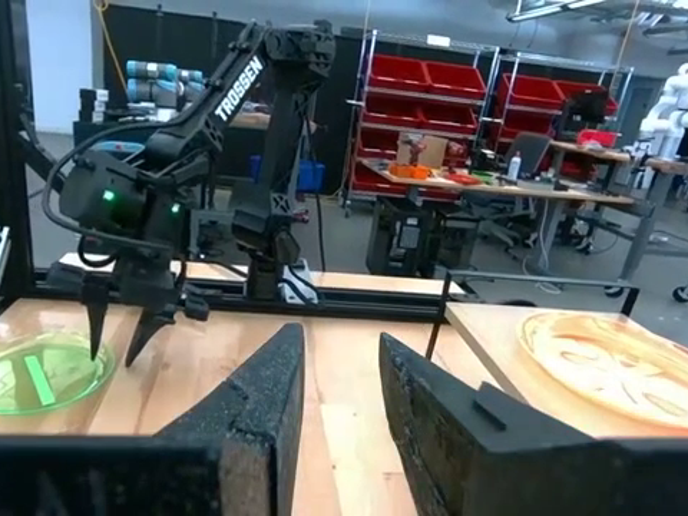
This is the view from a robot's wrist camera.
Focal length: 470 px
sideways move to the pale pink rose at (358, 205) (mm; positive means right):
not in this picture
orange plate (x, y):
(611, 366)
